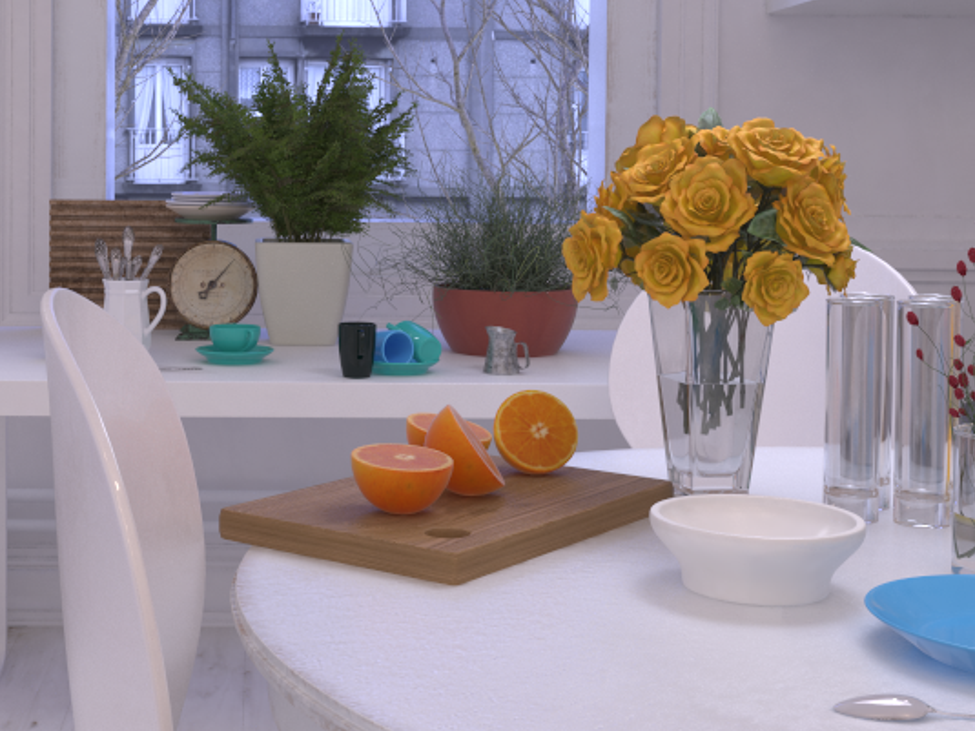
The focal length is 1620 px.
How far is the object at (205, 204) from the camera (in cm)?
286.8
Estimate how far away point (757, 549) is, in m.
1.11
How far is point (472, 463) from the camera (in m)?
1.32
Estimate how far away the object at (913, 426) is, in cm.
138.6
